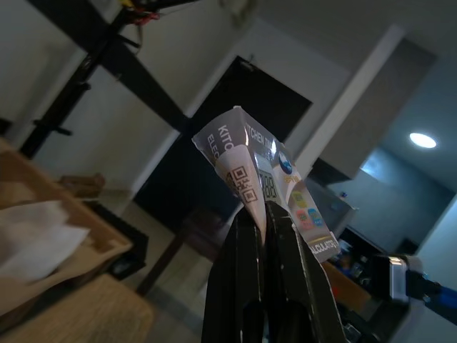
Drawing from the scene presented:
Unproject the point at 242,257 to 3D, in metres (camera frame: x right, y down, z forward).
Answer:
(0.003, 0.022, 0.075)

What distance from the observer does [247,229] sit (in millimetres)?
83

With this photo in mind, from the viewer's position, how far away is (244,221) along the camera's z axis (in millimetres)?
86

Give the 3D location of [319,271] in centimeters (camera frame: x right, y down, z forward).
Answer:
(2.2, 2.6, 7.4)

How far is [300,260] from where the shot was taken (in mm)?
74

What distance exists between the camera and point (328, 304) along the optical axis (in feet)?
0.22

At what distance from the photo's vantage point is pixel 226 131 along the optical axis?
104mm

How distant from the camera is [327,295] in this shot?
0.07 metres

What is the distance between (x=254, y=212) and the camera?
90 millimetres

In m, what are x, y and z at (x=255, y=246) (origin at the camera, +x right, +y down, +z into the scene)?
(0.006, 0.020, 0.079)

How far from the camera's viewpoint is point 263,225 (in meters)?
0.09

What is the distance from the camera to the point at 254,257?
7.5cm
